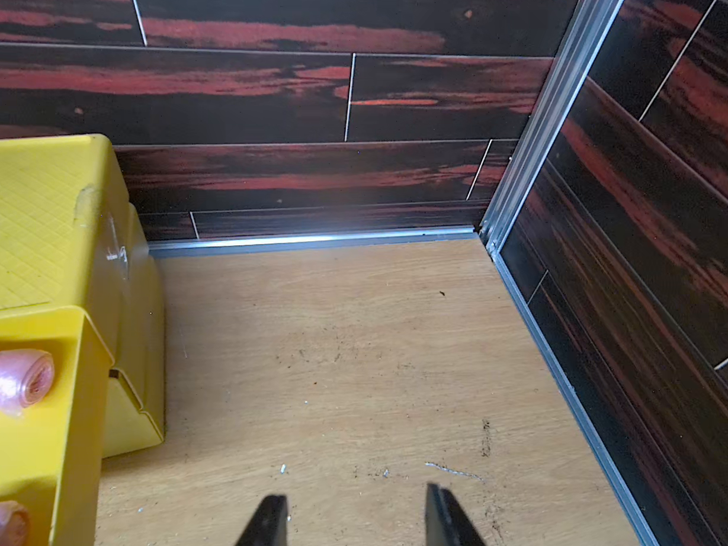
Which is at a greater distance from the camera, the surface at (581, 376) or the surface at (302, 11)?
the surface at (581, 376)
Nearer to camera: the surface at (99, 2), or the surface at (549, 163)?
the surface at (99, 2)
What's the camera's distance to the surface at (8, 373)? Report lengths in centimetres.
25.1 centimetres
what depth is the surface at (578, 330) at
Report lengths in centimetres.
56.0 centimetres
